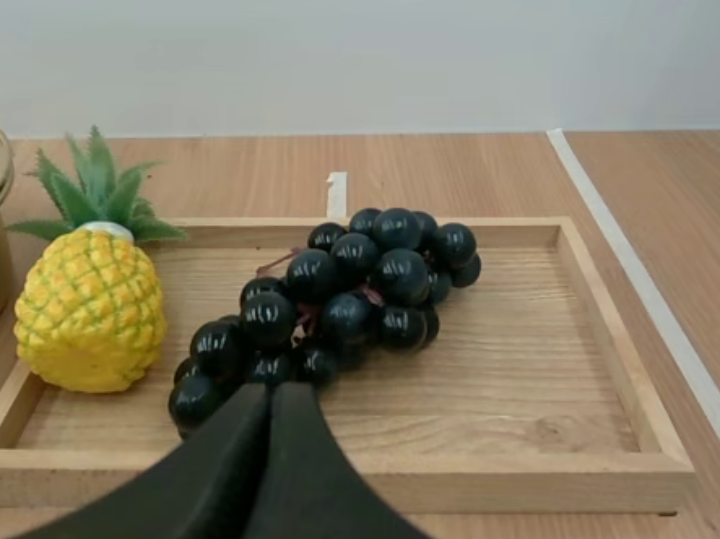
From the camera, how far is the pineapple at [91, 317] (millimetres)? 234 millimetres.
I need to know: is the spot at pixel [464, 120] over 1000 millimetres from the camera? No.
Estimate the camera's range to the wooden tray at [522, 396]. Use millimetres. 268 millimetres.
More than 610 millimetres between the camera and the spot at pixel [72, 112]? No.
